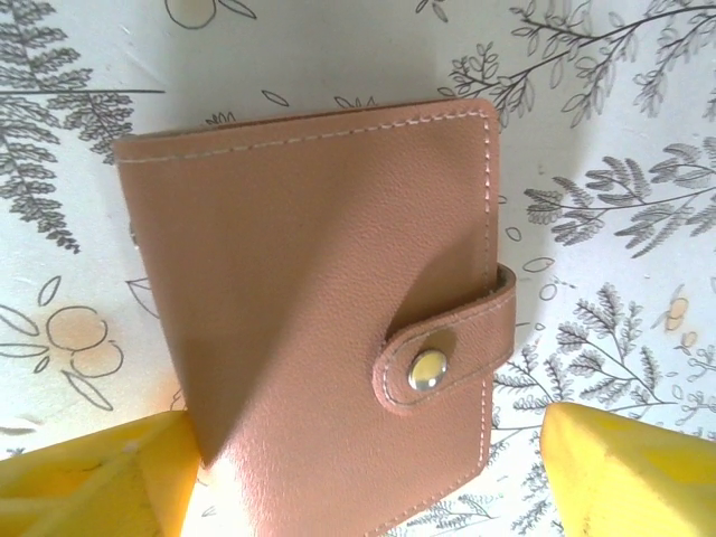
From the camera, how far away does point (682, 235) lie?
0.152m

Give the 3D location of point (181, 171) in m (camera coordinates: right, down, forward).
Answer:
(-0.028, -0.015, 0.066)

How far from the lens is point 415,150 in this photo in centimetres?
8.3

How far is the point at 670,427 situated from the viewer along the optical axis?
19.2cm

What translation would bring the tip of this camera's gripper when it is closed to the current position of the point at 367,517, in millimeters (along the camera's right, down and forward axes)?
(0, 28, 15)

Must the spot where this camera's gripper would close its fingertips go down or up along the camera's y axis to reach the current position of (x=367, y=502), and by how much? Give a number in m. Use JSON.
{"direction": "down", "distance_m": 0.023}

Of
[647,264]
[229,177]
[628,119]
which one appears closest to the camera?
[229,177]

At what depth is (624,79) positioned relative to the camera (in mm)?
121

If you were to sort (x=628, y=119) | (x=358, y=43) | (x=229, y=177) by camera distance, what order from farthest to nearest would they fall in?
(x=628, y=119)
(x=358, y=43)
(x=229, y=177)

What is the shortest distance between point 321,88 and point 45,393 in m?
0.086

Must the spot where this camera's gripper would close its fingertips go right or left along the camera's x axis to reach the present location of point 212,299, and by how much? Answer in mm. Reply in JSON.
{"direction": "left", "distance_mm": 27}

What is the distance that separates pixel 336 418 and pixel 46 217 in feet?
0.226

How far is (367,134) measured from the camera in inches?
3.05

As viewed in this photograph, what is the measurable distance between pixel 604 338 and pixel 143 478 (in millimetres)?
148

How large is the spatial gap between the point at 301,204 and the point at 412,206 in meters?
0.023

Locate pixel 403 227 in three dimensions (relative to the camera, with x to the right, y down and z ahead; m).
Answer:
(0.008, -0.008, 0.086)

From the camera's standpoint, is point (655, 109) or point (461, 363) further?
point (655, 109)

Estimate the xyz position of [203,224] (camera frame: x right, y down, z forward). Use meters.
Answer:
(-0.026, -0.007, 0.070)

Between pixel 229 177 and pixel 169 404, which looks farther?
pixel 169 404

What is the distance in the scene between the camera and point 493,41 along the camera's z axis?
0.103 m

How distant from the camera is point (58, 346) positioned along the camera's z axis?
8.9 cm

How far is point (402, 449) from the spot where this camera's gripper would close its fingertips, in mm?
17

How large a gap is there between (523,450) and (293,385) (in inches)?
4.34

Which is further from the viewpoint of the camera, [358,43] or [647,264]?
[647,264]

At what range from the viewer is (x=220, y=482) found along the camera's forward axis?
0.293 feet

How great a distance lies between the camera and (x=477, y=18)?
100mm

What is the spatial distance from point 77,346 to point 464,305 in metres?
0.083
